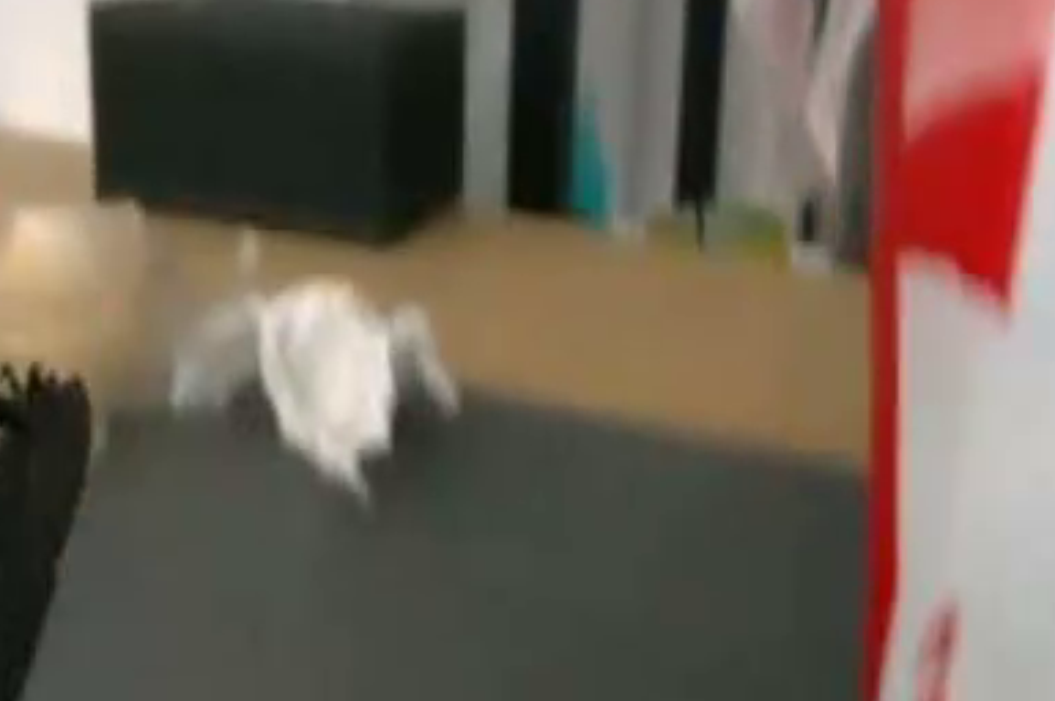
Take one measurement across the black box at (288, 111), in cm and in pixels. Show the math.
Real span: about 22.2 cm
Edges: (95, 93), (460, 128)
Span in the image = sqrt((460 - 95)^2 + (128 - 93)^2) = 367 px
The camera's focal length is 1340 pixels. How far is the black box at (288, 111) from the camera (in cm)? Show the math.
Depth = focal length * real span / span in the image = 1340 * 22.2 / 367 = 81.1 cm
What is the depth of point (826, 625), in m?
0.436
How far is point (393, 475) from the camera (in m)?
0.512
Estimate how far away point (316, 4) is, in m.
0.832
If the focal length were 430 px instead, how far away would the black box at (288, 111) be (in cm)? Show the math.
Depth = focal length * real span / span in the image = 430 * 22.2 / 367 = 26.0 cm
